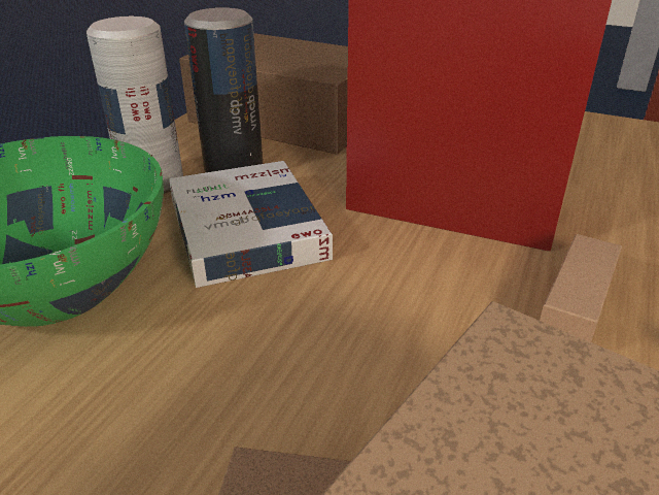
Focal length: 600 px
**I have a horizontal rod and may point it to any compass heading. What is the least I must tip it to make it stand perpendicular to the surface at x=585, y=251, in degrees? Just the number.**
90

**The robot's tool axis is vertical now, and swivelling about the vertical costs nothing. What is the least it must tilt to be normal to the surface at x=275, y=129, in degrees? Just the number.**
90

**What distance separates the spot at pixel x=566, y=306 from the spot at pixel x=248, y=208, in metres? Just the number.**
0.227

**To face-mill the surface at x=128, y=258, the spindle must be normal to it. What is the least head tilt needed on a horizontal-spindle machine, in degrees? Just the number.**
24

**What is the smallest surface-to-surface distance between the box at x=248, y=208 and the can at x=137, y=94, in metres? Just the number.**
0.015

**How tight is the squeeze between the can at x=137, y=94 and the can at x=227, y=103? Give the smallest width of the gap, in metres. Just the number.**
0.019

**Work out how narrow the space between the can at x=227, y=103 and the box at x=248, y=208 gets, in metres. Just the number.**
0.016

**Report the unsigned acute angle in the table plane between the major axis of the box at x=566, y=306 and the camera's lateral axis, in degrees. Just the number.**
60

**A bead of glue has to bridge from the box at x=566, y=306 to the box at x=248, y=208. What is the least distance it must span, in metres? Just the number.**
0.145

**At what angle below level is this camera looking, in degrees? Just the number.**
34

